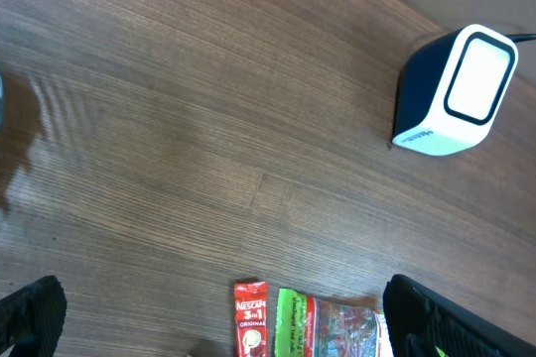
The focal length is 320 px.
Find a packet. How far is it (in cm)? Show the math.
Pixel: (250, 293)
Opposite edges: (235, 319), (265, 319)
Apparent span = 265 - 235 = 30 px
Real span: about 3.0 cm
Depth = focal length * real span / apparent span = 320 * 3.0 / 30 = 32.0 cm
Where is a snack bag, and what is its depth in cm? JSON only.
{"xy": [326, 328], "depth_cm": 33.7}
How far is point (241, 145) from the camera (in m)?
0.329
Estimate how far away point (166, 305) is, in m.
0.292
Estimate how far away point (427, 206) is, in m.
0.397
